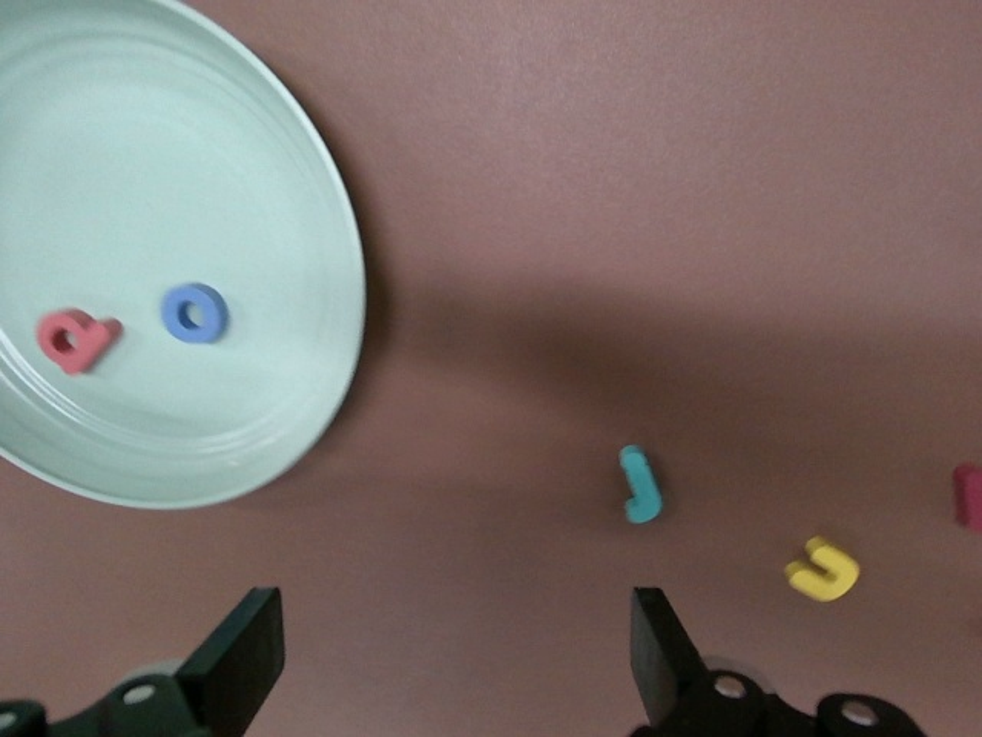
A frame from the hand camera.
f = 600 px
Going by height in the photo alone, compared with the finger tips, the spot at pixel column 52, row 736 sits lower.
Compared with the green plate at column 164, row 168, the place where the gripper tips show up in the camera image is lower.
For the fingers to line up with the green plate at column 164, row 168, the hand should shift 119 millimeters to the left.
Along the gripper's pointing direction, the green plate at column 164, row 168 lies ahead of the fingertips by 78 millimeters.
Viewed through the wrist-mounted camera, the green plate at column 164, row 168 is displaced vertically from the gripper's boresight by 137 millimeters up.
